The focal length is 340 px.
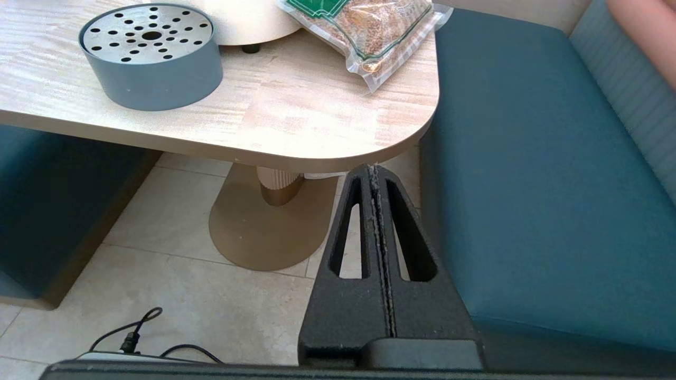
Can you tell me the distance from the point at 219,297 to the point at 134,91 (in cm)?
68.3

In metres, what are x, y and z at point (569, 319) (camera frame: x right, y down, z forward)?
(0.366, 0.204, 0.533)

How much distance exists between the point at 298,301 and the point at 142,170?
63.5cm

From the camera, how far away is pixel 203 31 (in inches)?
12.83

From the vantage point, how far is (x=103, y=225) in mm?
907

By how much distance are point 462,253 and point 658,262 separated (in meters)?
0.361

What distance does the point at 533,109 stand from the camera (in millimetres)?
846

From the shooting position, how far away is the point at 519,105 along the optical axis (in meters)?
0.854

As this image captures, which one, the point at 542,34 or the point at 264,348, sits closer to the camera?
the point at 264,348

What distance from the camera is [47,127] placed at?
1.002 ft

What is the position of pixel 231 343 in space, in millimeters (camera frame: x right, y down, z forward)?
(-258, 360, 799)

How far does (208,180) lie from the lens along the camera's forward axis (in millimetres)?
1089

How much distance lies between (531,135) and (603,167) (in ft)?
0.536

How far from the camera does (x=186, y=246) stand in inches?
37.21

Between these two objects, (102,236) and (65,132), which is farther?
(102,236)

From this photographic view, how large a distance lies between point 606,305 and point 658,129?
21.06 inches

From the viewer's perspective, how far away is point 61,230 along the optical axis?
0.772 m

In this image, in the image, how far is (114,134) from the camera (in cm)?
30.1

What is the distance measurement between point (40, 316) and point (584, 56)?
5.576 feet

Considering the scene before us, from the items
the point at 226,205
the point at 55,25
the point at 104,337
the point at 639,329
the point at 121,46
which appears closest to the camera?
the point at 121,46

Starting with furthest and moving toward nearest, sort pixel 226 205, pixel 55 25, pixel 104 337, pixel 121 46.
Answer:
pixel 226 205
pixel 104 337
pixel 55 25
pixel 121 46

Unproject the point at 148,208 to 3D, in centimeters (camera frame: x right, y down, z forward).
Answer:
(-57.9, 5.0, 101.3)

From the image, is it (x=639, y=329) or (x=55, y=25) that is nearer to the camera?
(x=55, y=25)
